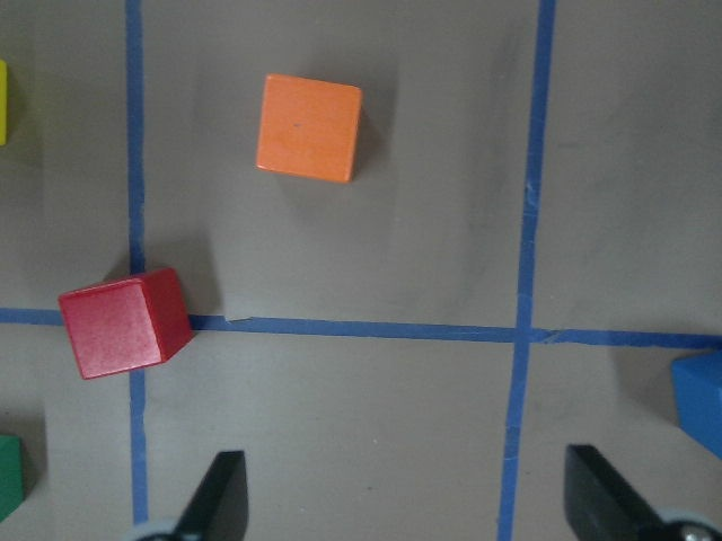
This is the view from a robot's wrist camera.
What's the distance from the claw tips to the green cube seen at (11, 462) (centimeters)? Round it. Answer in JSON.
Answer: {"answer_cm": 31}
